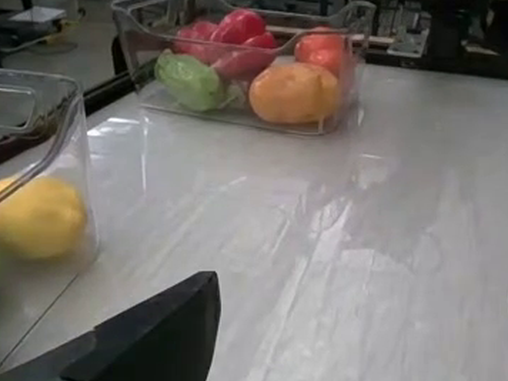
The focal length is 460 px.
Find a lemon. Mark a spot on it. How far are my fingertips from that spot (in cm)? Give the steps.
Where the fingertips would meet: pixel (365, 294), depth ≈ 11.0 cm
Lemon: pixel (34, 224), depth ≈ 26.0 cm
Ahead = object depth − fingertip depth = 26.0 − 11.0 = 15.0 cm
Right of the fingertips ≈ -17.3 cm
Down from the fingertips ≈ -1.3 cm
Total distance = √(ahead² + right² + down²) = √(15.0² + (-17.3)² + (-1.3)²) = 22.9 cm
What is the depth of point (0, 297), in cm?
24.2
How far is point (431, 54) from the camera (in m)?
0.68
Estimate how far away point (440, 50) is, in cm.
67.6
